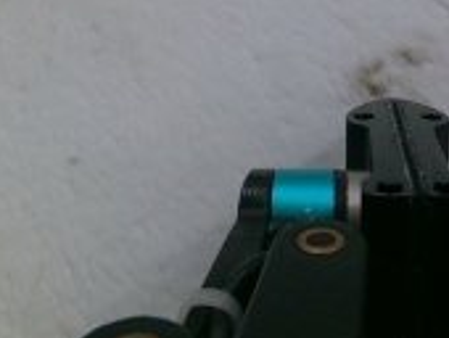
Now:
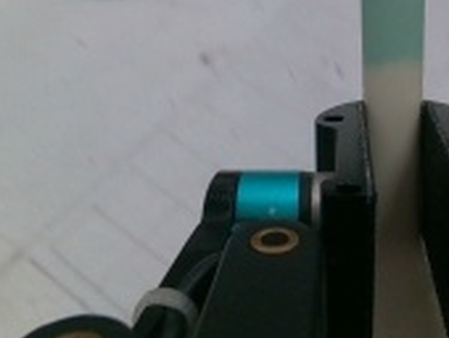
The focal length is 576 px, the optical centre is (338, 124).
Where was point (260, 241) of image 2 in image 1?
on the gripper
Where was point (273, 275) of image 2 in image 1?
on the gripper
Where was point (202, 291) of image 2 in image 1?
on the gripper
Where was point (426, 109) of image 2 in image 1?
on the gripper
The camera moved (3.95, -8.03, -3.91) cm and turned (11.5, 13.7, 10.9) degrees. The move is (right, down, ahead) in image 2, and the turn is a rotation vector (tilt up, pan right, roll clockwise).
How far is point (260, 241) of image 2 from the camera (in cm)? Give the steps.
In image 1: it moves with the camera, so can't triangulate
Estimated depth ~ 7.0 cm
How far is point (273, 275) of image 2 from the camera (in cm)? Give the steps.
In image 1: it moves with the camera, so can't triangulate
Estimated depth ~ 6.2 cm
